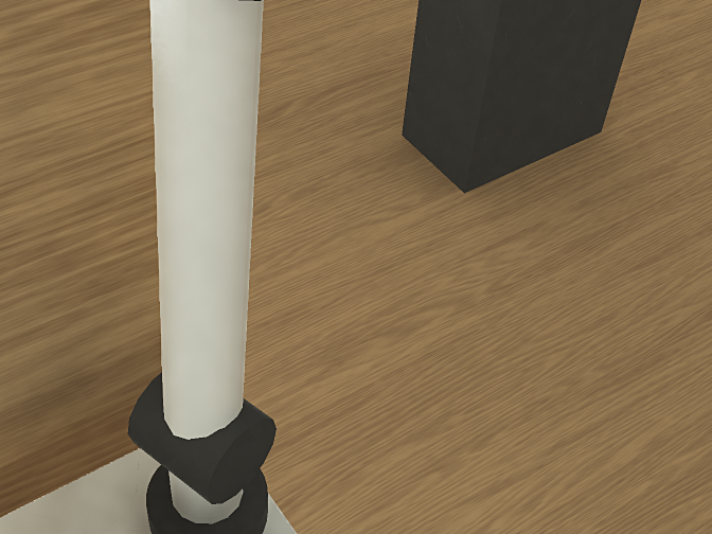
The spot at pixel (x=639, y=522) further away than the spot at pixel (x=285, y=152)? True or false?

false

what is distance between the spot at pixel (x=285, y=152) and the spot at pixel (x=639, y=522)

Looks like 3.6 feet.

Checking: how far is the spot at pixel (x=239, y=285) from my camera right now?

I'd say 2.1 feet.

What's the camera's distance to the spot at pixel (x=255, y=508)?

About 2.6 feet.

